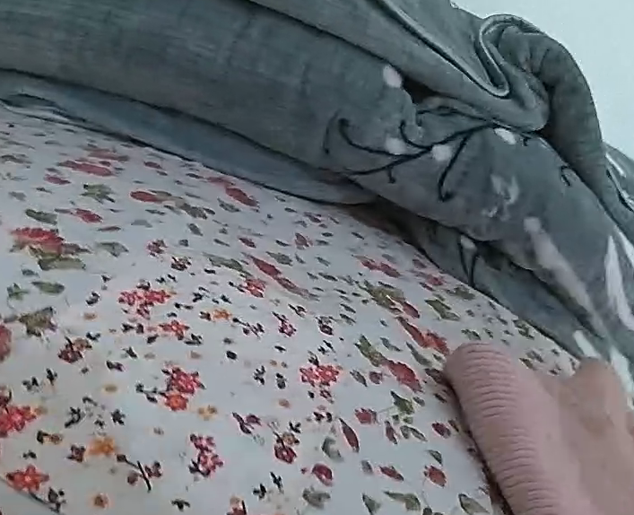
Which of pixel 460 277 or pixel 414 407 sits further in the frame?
pixel 460 277

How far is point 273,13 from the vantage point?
0.352 meters

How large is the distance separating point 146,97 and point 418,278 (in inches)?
9.11

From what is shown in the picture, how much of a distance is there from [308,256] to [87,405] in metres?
0.213

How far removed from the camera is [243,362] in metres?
0.194

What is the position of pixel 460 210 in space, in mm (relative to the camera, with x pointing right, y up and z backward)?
(111, 40, -416)

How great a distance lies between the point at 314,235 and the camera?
1.227 feet

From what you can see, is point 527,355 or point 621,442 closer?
point 621,442

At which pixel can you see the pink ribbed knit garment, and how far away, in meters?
(622, 498), 0.255 meters

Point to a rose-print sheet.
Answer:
(83, 337)

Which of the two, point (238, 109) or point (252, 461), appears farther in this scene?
point (238, 109)

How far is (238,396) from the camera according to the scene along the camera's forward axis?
17.7 centimetres

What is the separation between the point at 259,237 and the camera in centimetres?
33.1

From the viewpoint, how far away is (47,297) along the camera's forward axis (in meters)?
0.179

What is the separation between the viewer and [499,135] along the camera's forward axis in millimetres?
411

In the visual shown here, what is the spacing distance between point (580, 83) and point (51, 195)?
0.447 m

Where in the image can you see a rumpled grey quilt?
(83, 4)

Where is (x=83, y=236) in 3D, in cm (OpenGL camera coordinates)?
(-10.1, 1.2, -23.0)

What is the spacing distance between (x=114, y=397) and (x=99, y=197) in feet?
0.516

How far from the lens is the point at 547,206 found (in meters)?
0.409
